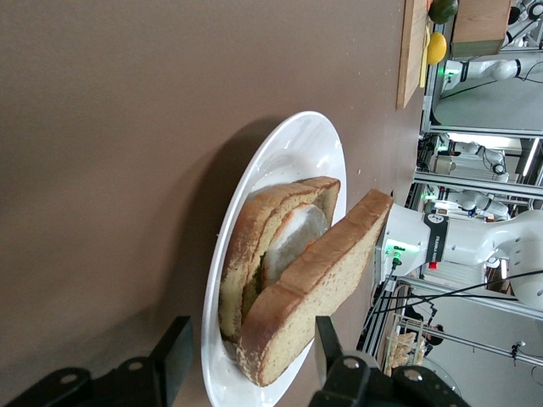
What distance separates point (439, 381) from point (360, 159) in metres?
0.438

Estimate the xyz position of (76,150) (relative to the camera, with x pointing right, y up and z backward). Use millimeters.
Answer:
(-72, 21, -120)

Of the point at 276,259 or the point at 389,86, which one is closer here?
the point at 276,259

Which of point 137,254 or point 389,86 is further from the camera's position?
point 389,86

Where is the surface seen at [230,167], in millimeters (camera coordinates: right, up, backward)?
(-27, 25, -206)

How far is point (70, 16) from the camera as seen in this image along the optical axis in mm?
110

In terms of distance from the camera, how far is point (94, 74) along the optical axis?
0.396 feet

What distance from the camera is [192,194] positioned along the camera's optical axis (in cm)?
17.8

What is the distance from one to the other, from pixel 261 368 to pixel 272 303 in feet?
0.127

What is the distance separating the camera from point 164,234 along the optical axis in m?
0.165

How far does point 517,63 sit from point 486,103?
0.954 ft

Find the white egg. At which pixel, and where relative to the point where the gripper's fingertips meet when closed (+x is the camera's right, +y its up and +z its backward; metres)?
(293, 242), offset (0.023, 0.038, -0.056)

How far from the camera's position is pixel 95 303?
137 millimetres

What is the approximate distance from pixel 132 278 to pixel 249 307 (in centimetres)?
7.4

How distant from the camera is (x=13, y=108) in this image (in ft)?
0.329

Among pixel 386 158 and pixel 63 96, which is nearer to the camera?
pixel 63 96

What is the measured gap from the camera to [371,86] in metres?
0.496

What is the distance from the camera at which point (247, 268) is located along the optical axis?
18.5cm
